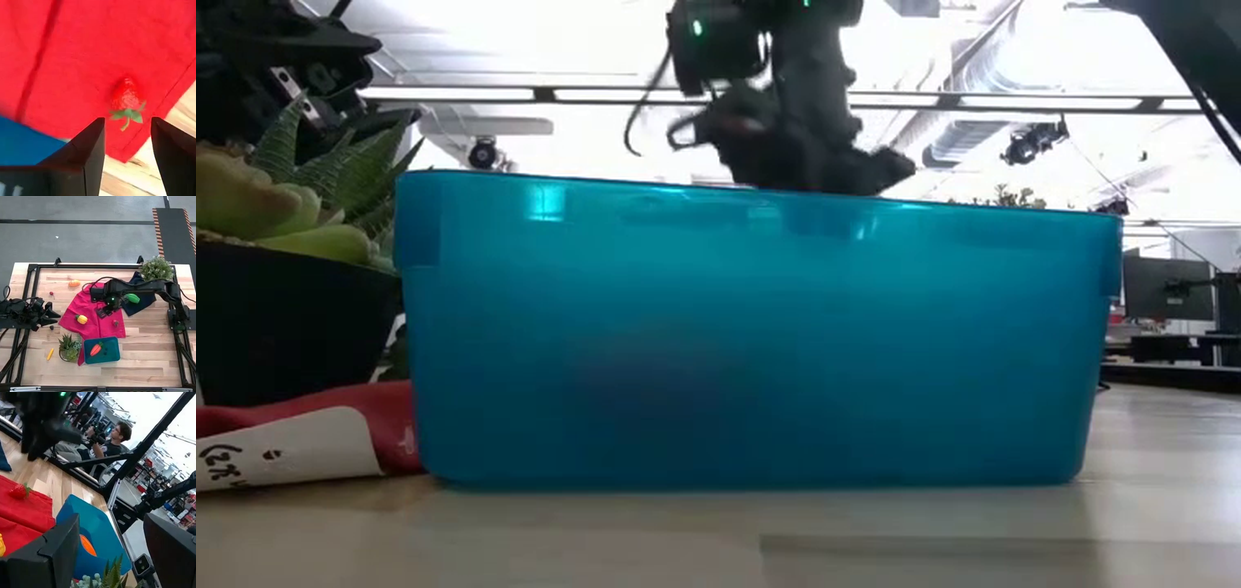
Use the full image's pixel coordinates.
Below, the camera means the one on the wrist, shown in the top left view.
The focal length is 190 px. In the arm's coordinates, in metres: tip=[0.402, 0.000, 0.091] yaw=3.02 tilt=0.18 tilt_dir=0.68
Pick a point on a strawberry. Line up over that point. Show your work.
Strawberry: at (126, 97)
Where the gripper would land: (134, 68)
Error right in the image ≈ -0.006 m
Error up in the image ≈ -0.022 m
Image right, in the arm's axes = (cos(yaw), sin(yaw)) = (cos(3.02), sin(3.02)) = (-0.993, 0.121)
Image up, in the arm's axes = (-sin(yaw), cos(yaw)) = (-0.121, -0.993)
Move = error right × image right + error up × image up = -0.006 × (-0.993, 0.121) + (-0.022) × (-0.121, -0.993) = (0.009, 0.021) m
Target = tip + move = (0.402, 0.000) + (0.009, 0.021) = (0.411, 0.021) m
Length of the move = √(0.009² + 0.021²) = 0.023 m
Lined up already (within 0.02 m)? 0.023 ≥ 0.02, so no
